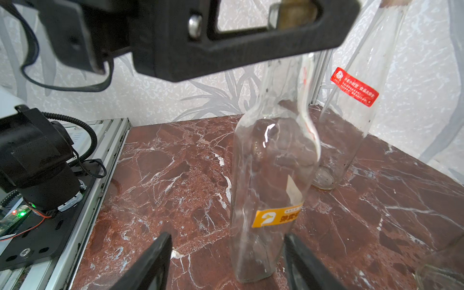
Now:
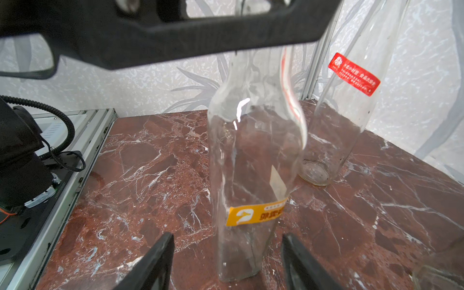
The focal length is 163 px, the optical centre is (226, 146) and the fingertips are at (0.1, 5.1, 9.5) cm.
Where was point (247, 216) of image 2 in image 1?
[270, 218]
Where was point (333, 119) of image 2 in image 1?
[338, 124]
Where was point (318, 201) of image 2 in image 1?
[324, 204]
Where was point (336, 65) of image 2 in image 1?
[337, 78]
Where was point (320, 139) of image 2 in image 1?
[325, 145]
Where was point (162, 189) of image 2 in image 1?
[178, 194]
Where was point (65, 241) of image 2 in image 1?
[95, 241]
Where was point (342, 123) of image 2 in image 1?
[346, 128]
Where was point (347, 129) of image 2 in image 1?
[351, 135]
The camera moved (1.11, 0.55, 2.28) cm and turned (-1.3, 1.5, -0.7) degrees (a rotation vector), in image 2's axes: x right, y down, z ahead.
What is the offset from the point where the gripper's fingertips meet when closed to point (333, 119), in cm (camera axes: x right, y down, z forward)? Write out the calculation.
Same point in image 1: (338, 124)
Lens distortion: small
With the camera's turn undone = (338, 124) rotated by (1.3, -1.5, 0.7) degrees = (332, 122)
Disparity in y = 122 - 119 = 3 px, too small to triangulate
Depth ≈ 24.6 cm
Right of the camera ≈ 16.2 cm
Down from the camera ≈ -3.8 cm
Offset = (right, down, depth) - fingertips = (16.2, -3.8, 24.6) - (0.1, 5.1, 9.5) = (16.1, -8.9, 15.1) cm
Would the fingertips close on that exact spot? no
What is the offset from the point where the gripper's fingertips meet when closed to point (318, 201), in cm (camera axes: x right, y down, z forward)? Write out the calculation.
Same point in image 1: (324, 204)
Lens distortion: small
With the camera's turn undone = (324, 204) rotated by (1.3, -1.5, 0.7) degrees = (317, 200)
Disparity in x = 317 - 318 = -1 px, too small to triangulate
Depth ≈ 28.1 cm
Right of the camera ≈ 15.8 cm
Down from the camera ≈ 8.9 cm
Offset = (right, down, depth) - fingertips = (15.8, 8.9, 28.1) - (0.1, 5.1, 9.5) = (15.7, 3.8, 18.6) cm
Would the fingertips close on that exact spot? no
